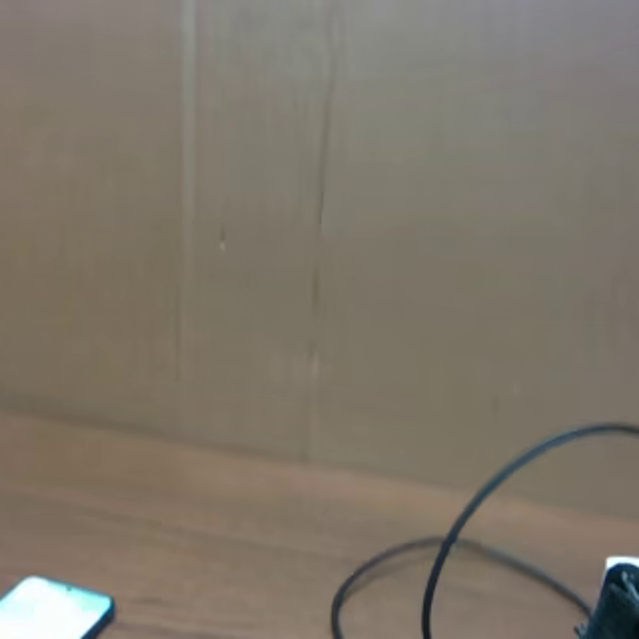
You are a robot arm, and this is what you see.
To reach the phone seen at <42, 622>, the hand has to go left.
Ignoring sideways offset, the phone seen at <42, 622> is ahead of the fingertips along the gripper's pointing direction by 23.2 cm.
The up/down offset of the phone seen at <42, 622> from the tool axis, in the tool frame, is 25.5 cm down.
